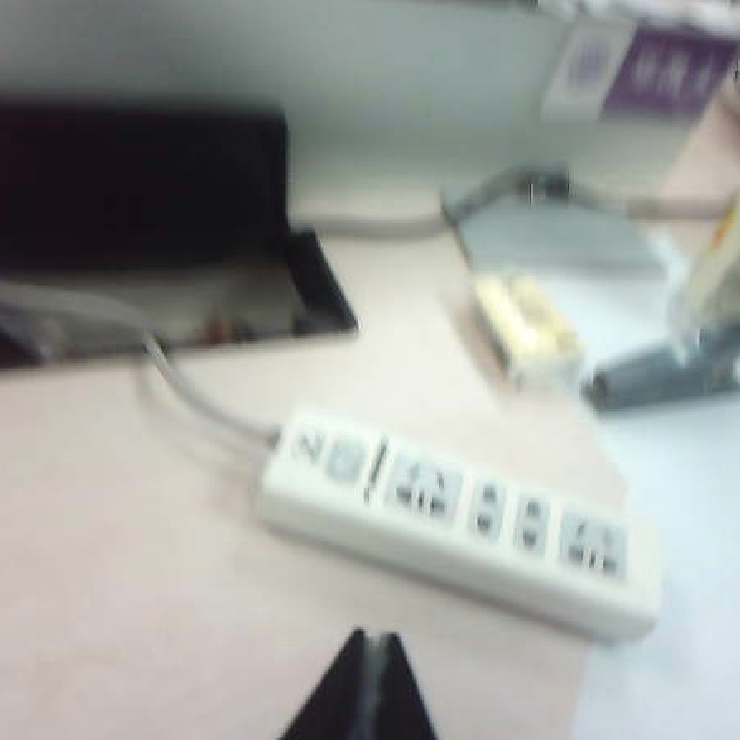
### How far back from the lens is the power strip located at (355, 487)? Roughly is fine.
About 35 centimeters.

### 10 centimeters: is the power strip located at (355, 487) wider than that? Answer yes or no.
no

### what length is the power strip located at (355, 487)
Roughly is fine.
Best guess, 19 centimeters.

